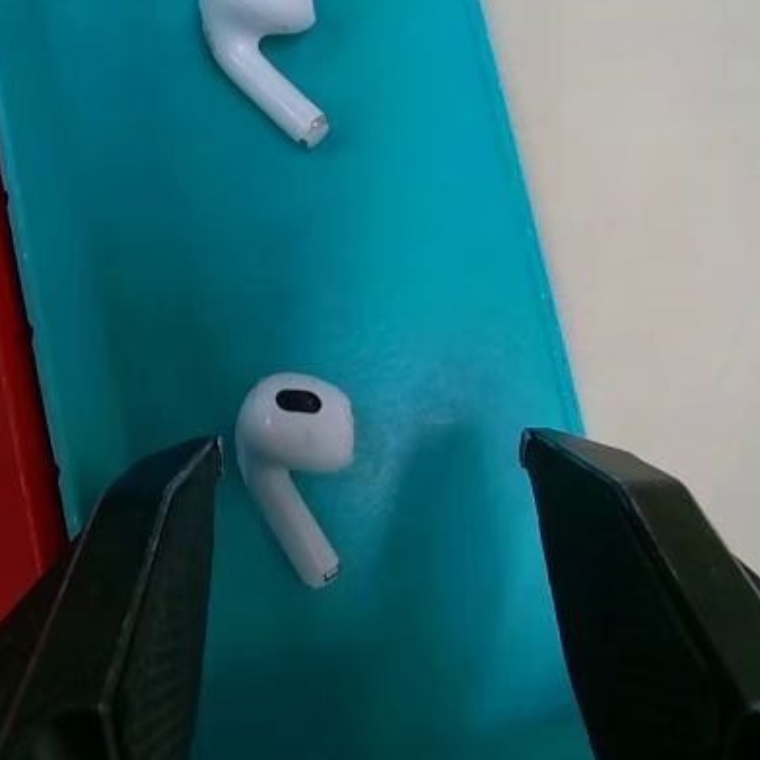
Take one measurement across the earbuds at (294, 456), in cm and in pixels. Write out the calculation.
Physical size: about 2.9 cm
Endpoints: (294, 374), (294, 568)
Size in pixels = 568 - 374 = 194 px
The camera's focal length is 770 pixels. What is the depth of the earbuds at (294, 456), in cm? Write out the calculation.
Depth = focal length * physical size / size in pixels = 770 * 2.9 / 194 = 11.5 cm
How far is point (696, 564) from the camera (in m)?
0.066
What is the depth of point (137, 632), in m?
0.063
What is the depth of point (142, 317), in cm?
12.7
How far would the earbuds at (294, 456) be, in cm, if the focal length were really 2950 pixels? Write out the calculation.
Depth = focal length * physical size / size in pixels = 2950 * 2.9 / 194 = 44.1 cm
